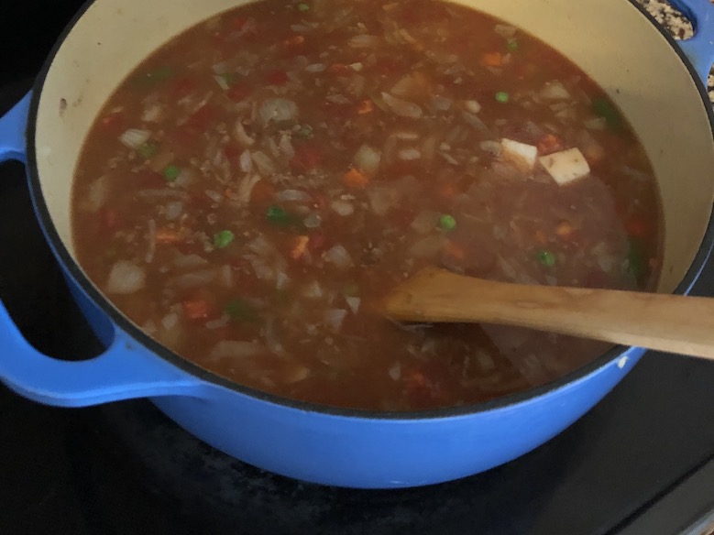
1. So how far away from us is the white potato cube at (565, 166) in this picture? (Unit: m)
approximately 0.498 m
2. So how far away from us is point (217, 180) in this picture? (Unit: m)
approximately 0.480 m
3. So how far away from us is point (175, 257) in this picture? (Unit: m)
approximately 0.456 m
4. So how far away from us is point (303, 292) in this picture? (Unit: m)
approximately 0.448 m
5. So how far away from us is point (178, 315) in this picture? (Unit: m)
approximately 0.440 m
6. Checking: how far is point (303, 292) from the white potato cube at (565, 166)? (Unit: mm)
approximately 133 mm
